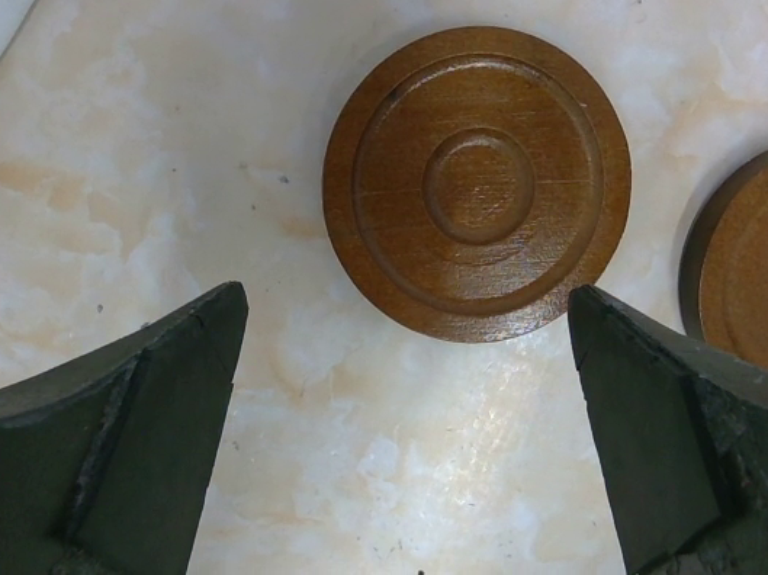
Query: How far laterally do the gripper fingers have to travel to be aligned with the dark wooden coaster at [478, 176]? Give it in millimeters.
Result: right: 25 millimeters
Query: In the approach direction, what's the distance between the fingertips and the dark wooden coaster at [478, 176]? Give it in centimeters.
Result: 6.1 centimeters
